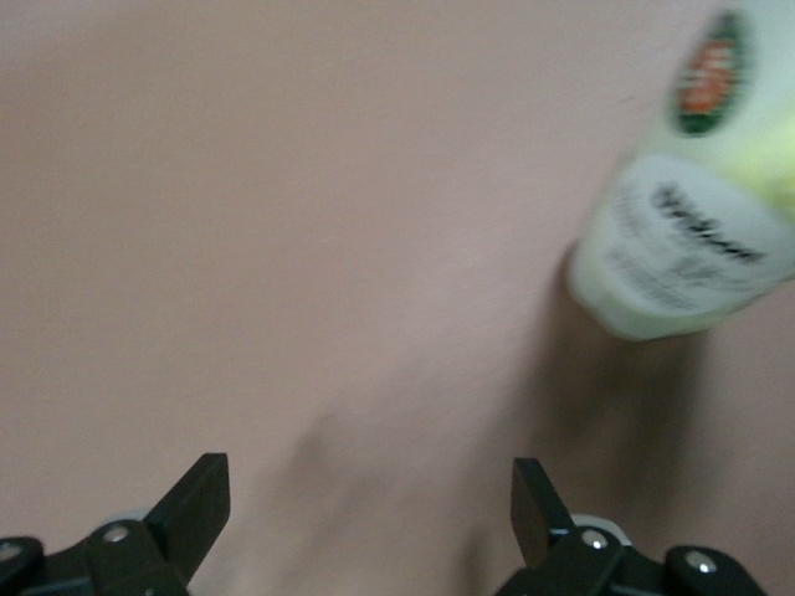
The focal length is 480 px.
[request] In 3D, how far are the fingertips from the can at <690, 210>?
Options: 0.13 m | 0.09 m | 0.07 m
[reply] 0.13 m
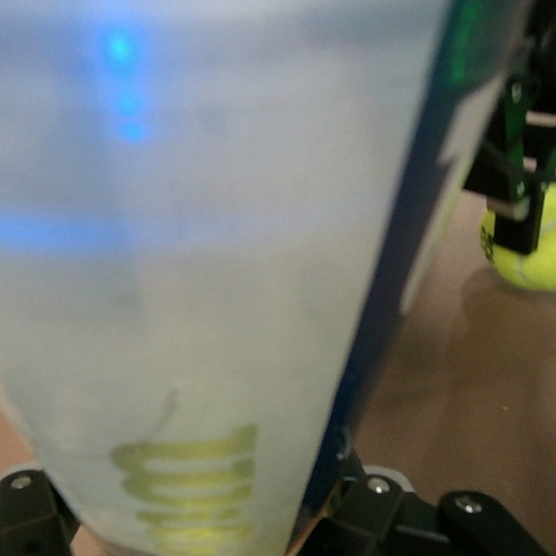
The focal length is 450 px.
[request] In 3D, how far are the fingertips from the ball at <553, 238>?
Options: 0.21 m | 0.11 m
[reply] 0.21 m
